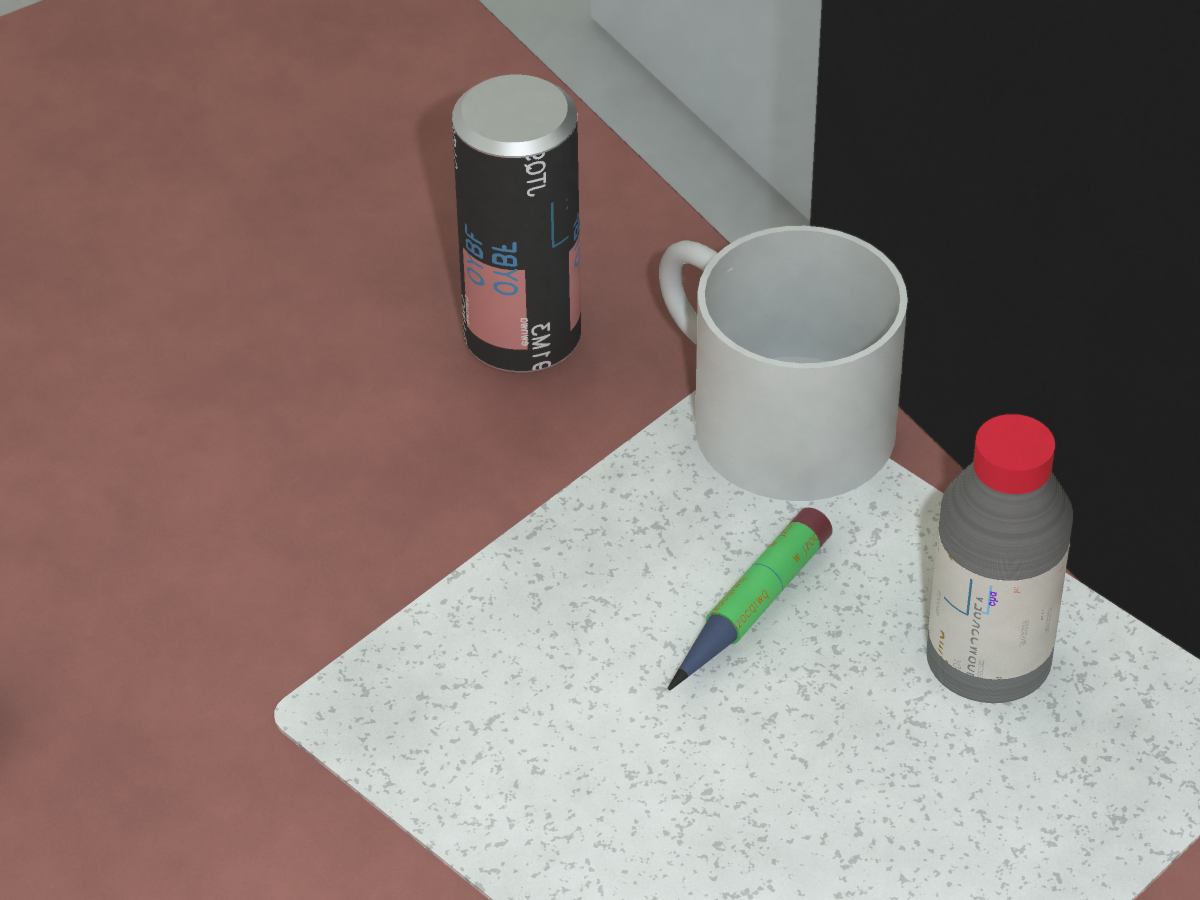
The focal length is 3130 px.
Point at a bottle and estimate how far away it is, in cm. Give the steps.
Position in the image: (1000, 565)
Endpoints: (936, 551), (1065, 566)
Size in pixels = √((1065 − 936)² + (566 − 551)²) = 130 px
Physical size ≈ 5.0 cm
Depth = focal length × physical size ÷ size in pixels = 3130 × 5.0 ÷ 130 = 120.4 cm
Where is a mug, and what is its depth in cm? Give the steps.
Position in the image: (794, 320)
Endpoints: (774, 228), (814, 499)
Size in pixels = √((814 − 774)² + (499 − 228)²) = 274 px
Physical size ≈ 11.8 cm
Depth = focal length × physical size ÷ size in pixels = 3130 × 11.8 ÷ 274 = 134.8 cm
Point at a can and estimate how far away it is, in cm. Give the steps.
Position in the image: (518, 222)
Endpoints: (458, 224), (578, 222)
Size in pixels = √((578 − 458)² + (224 − 222)²) = 120 px
Physical size ≈ 5.2 cm
Depth = focal length × physical size ÷ size in pixels = 3130 × 5.2 ÷ 120 = 135.6 cm
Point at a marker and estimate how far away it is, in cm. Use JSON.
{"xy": [757, 589], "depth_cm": 128.7}
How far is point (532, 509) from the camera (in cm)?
134.4
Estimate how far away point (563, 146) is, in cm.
131.6
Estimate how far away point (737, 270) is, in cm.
135.0
